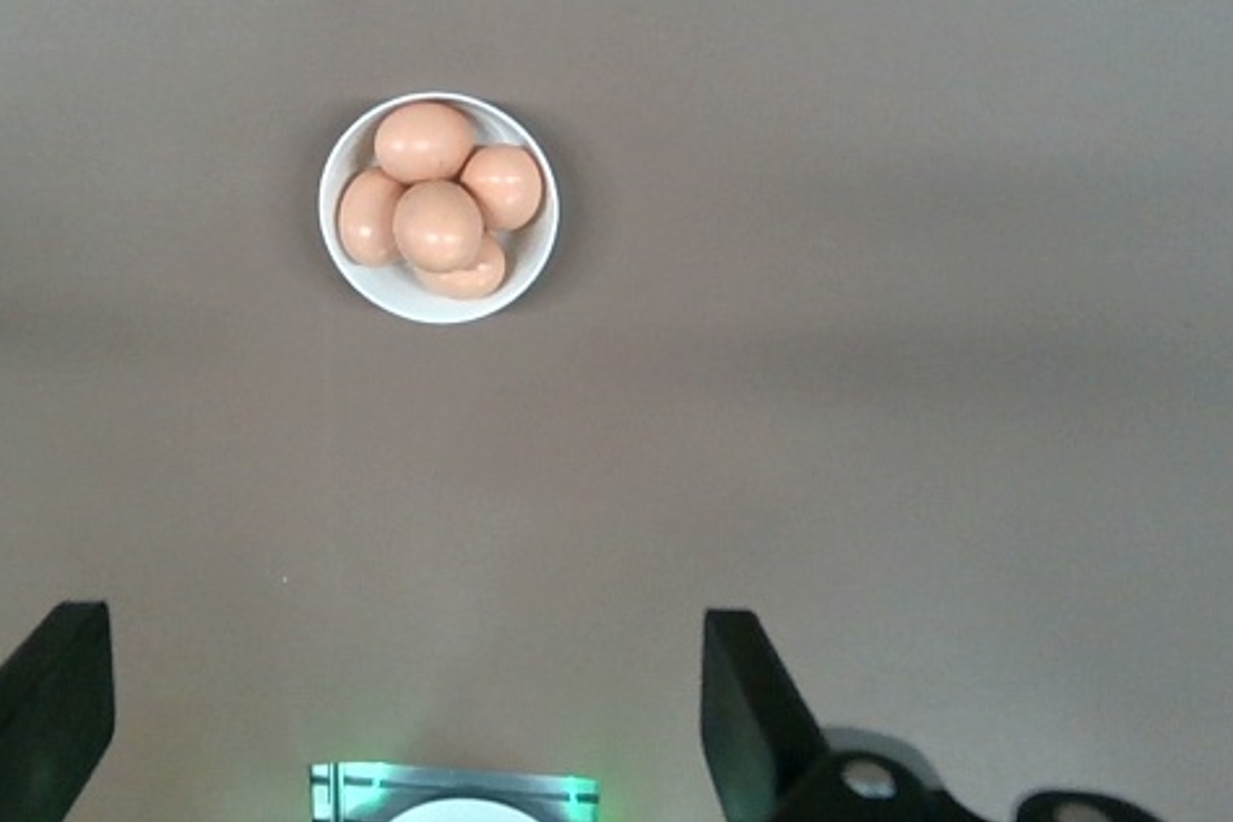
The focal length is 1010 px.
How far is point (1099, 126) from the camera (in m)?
0.516
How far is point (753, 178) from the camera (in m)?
0.535
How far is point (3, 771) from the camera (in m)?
0.116
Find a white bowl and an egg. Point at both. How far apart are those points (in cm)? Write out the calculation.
White bowl: at (391, 287), depth ≈ 52.1 cm
Egg: at (427, 141), depth ≈ 48.6 cm
Gap in the image plane ≈ 7.4 cm
Depth gap = 52.1 − 48.6 = 3.5 cm
Total distance = √(gap in the image plane² + depth gap²) = √(7.4² + 3.5²) = 8.2 cm
